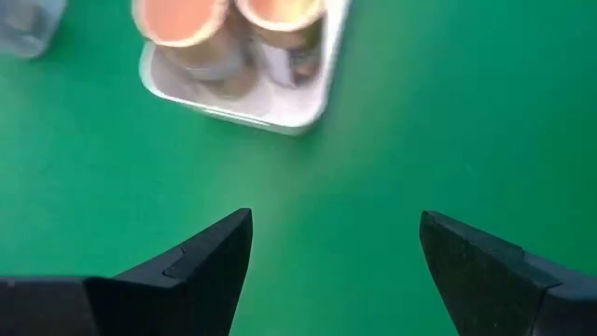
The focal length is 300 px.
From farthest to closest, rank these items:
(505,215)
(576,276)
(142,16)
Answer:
(505,215) → (142,16) → (576,276)

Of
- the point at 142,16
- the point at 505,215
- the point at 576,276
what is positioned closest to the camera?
the point at 576,276

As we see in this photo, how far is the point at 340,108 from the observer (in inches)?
11.67

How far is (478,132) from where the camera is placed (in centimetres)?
28.9

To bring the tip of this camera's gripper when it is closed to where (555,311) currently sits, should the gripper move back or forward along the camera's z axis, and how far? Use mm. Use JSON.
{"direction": "back", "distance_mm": 55}

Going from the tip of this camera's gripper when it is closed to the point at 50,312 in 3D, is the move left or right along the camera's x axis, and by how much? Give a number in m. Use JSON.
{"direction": "left", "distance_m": 0.041}

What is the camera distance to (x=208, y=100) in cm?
29.5

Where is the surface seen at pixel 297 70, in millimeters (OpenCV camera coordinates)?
(-3, -81, 245)

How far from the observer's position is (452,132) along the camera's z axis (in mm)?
290

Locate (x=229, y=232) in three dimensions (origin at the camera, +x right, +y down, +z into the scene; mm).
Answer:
(-20, 17, 83)

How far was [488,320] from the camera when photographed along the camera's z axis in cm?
7.1

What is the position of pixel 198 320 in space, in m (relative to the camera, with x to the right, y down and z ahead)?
(-0.023, 0.033, 0.066)

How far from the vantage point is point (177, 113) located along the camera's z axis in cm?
30.5

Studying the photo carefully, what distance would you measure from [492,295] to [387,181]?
0.735 ft

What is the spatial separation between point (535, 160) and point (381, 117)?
0.151 meters

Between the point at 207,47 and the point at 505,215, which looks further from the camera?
the point at 505,215

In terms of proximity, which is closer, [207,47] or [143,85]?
[207,47]

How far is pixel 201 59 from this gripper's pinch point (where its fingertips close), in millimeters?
158

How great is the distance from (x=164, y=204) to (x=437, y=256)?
27.2cm

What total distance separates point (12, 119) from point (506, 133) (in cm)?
49.9

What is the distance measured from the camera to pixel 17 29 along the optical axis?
283mm

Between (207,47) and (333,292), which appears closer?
(207,47)

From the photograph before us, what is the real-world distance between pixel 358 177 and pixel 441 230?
0.203 meters

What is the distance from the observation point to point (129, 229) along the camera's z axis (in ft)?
0.981

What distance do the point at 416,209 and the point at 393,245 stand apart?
1.59 inches

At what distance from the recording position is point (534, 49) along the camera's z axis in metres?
0.291

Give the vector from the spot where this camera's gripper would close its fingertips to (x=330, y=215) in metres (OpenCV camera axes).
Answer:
(0.018, 0.023, 0.181)
